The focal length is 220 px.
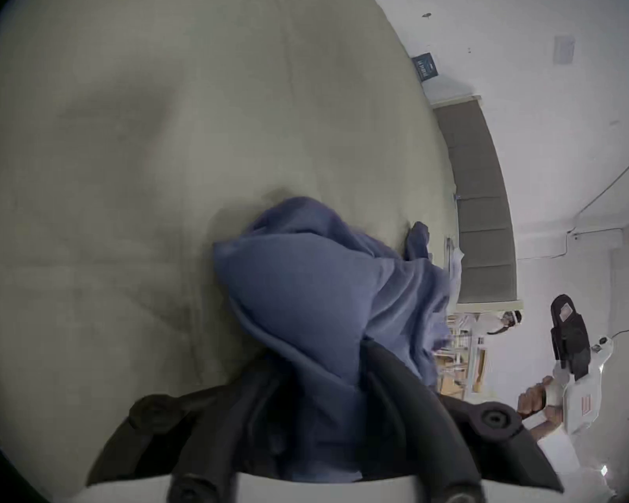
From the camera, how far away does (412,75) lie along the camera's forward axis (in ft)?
2.07

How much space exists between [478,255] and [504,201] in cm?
29.3

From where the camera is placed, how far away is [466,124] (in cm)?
87.8

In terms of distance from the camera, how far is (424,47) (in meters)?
0.68

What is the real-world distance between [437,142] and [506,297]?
0.74 m

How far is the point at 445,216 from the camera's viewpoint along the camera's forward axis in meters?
0.66

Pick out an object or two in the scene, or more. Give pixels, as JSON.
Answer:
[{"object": "fabric", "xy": [319, 292]}]

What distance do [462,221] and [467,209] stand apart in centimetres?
6.6

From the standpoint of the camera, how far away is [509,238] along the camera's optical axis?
733mm

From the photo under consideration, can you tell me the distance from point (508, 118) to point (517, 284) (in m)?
1.19

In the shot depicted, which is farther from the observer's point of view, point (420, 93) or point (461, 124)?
point (461, 124)

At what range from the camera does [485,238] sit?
80.0cm

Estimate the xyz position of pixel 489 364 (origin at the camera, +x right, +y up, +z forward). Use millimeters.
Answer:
(3415, -2368, 3173)

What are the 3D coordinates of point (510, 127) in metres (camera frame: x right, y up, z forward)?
(1.429, 0.889, 1.019)

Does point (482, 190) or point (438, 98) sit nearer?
point (482, 190)

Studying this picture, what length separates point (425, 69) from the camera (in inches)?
32.08

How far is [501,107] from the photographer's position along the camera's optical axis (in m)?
0.89

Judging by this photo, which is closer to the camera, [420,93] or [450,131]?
[420,93]
